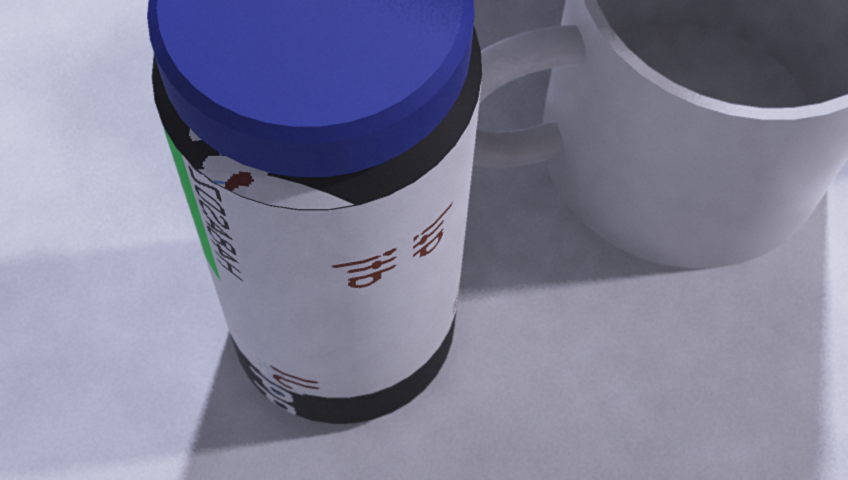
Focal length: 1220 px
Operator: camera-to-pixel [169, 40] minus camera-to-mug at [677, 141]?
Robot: about -9 cm
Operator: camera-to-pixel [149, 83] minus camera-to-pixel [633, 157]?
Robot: about 6 cm
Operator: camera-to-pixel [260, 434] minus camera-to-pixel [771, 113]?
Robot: about 5 cm
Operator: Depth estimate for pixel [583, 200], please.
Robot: about 35 cm
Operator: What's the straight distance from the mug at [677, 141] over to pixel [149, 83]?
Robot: about 17 cm
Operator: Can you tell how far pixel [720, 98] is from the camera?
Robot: about 37 cm
